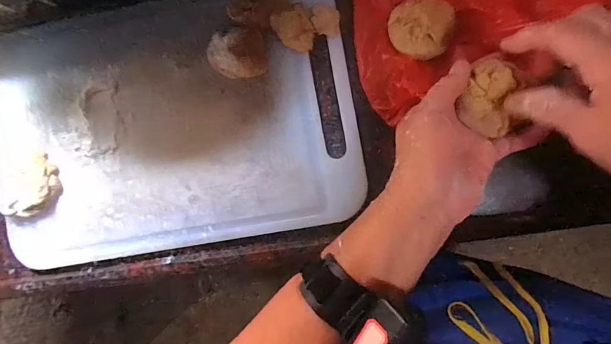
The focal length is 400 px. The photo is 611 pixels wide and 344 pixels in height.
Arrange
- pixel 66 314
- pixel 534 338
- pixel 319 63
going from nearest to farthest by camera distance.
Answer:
pixel 534 338 → pixel 319 63 → pixel 66 314

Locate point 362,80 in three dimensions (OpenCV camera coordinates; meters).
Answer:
(0.060, -0.097, 0.416)

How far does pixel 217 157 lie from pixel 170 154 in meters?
0.055

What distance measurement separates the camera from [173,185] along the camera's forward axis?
1.484 ft

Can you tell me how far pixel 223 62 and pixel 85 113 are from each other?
17.7cm

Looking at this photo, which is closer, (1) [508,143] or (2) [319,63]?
(1) [508,143]

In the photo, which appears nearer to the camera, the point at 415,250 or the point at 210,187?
the point at 415,250

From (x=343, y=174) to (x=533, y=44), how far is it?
0.220 m

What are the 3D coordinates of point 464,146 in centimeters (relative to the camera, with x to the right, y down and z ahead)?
(12.5, -2.0, 30.5)

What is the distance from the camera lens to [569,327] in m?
0.257

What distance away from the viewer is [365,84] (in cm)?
41.4

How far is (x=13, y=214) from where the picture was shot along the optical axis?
470 millimetres

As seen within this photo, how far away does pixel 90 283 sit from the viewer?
1.598ft

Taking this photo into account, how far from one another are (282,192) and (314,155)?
0.175 ft

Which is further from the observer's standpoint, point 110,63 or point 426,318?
point 110,63

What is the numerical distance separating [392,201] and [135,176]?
1.022ft

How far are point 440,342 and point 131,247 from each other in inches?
13.79

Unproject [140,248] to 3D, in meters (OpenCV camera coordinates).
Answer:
(-0.187, 0.087, 0.461)

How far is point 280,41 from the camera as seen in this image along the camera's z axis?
0.420 m

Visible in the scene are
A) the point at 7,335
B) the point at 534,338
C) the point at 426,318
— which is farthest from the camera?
the point at 7,335

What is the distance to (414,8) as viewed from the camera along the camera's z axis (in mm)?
378

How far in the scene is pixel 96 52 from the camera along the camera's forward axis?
461 millimetres

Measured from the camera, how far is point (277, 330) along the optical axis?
11.29 inches
